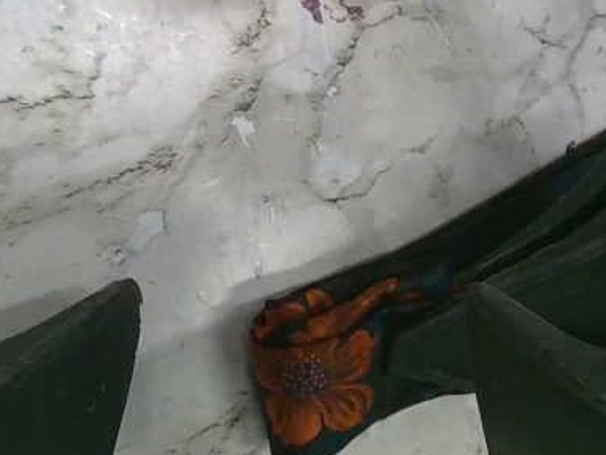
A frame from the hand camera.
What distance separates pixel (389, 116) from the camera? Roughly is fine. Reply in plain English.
Roughly 216 millimetres from the viewpoint.
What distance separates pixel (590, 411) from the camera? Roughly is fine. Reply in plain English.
Roughly 77 millimetres from the viewpoint.
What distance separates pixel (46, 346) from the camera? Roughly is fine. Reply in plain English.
Roughly 104 millimetres from the viewpoint.
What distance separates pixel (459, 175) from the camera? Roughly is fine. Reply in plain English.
Roughly 239 millimetres from the viewpoint.
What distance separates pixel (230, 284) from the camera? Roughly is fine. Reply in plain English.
Roughly 187 millimetres from the viewpoint.
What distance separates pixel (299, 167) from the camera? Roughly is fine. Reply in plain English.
Roughly 196 millimetres from the viewpoint.
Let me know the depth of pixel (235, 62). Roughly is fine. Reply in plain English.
It's about 181 millimetres away.
